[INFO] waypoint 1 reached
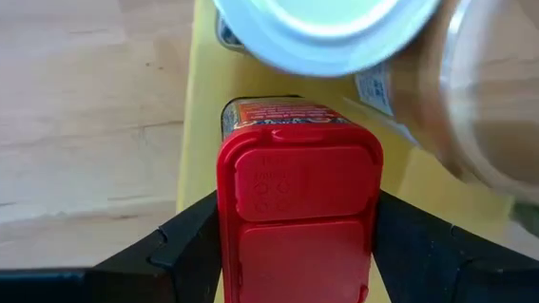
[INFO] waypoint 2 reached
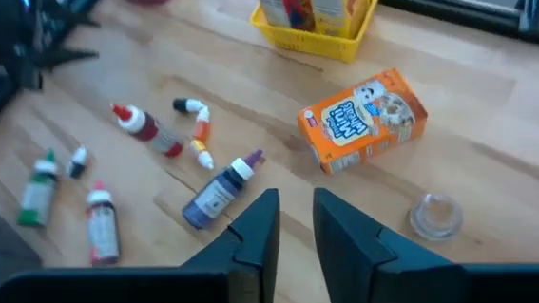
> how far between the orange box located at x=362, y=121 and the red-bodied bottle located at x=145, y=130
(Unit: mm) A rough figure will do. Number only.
253
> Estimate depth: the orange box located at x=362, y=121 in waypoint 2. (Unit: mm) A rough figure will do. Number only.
331
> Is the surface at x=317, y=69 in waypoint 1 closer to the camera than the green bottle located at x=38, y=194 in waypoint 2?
Yes
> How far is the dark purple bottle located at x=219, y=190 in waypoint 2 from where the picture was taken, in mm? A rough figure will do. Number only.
362
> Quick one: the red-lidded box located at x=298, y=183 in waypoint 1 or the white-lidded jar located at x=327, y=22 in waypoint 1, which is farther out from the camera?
red-lidded box
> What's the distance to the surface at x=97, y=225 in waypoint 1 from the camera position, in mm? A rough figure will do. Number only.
195
